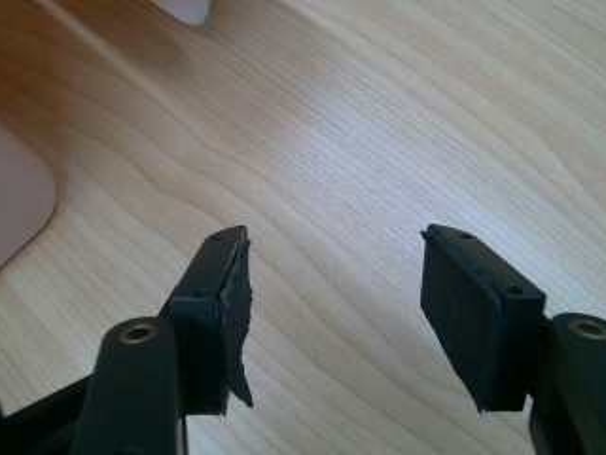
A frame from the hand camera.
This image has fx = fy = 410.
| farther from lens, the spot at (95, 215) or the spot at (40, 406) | spot at (95, 215) |
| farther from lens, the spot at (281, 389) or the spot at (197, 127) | spot at (197, 127) |
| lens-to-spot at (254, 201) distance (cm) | 17.5 |
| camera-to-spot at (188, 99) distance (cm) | 19.0 |
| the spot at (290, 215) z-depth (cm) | 17.3 |
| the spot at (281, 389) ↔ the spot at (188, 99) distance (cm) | 13.3 |
